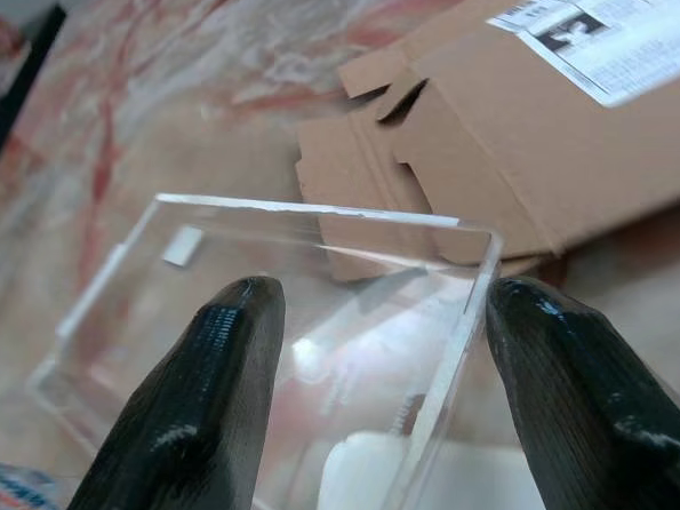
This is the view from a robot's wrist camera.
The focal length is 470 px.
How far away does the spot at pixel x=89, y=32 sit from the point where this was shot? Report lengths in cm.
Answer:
56.7 cm
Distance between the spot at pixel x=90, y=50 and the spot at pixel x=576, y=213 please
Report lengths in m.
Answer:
0.565 m
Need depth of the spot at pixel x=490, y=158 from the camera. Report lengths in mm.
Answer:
160 mm
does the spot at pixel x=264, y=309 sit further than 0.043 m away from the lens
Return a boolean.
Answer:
true
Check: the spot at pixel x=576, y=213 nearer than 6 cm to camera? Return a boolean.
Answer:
false
